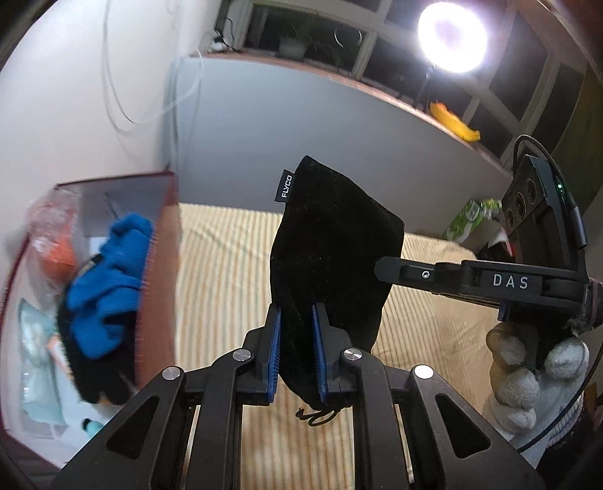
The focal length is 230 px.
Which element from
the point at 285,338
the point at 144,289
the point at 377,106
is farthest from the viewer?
the point at 377,106

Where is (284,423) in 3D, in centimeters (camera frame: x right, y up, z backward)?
(-1.3, -17.0, -18.3)

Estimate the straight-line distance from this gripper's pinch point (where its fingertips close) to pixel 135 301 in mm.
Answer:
116

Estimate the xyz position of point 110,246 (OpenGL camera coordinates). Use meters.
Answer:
(-0.203, 0.005, -0.191)

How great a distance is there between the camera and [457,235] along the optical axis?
82.9cm

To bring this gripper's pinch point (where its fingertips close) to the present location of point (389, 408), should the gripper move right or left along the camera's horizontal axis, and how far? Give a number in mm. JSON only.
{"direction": "right", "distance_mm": 24}

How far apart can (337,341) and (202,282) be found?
0.22m

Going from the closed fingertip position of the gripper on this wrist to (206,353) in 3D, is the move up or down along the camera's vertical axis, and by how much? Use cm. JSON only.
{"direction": "down", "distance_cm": 7.2}

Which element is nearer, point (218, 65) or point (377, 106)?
point (218, 65)

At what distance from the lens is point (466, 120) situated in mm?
1098

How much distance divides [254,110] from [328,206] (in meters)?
0.53

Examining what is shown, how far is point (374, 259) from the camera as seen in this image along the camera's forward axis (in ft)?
0.44

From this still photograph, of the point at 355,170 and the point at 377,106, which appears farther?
the point at 355,170

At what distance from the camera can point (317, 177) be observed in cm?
12.5

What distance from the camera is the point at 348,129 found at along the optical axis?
1.847 ft

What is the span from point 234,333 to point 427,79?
85.8 centimetres

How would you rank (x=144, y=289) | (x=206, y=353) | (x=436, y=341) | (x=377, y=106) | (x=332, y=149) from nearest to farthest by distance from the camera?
(x=144, y=289) → (x=206, y=353) → (x=436, y=341) → (x=377, y=106) → (x=332, y=149)

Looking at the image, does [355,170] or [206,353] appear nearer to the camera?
[206,353]

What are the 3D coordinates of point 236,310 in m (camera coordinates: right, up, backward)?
(-0.069, -0.068, -0.251)

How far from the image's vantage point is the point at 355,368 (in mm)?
65

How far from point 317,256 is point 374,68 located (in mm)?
1348

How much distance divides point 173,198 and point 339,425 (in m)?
0.30

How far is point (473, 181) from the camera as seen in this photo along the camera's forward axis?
68.6cm

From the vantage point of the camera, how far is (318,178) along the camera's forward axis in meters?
0.12

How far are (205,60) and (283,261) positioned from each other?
57.7cm

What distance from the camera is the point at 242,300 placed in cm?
26.0

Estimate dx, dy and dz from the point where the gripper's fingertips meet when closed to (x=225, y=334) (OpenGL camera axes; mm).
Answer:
(-77, -55, -99)
